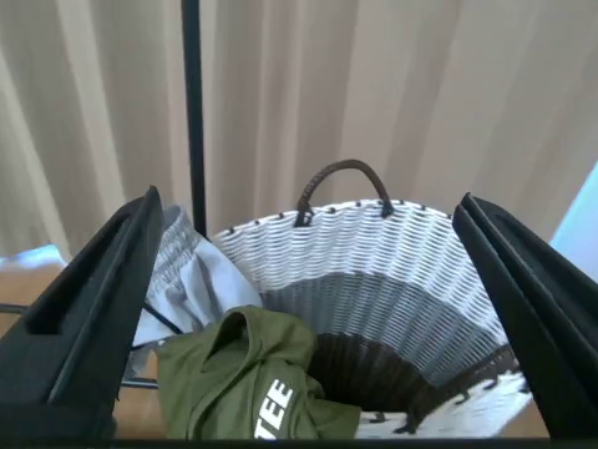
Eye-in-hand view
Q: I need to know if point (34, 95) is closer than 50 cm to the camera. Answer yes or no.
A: no
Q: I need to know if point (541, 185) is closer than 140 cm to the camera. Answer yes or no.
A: yes
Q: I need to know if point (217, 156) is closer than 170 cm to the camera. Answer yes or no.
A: yes
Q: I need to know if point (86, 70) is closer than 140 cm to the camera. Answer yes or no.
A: yes
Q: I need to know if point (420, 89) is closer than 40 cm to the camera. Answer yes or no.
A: no
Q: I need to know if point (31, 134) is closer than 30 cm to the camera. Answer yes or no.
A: no
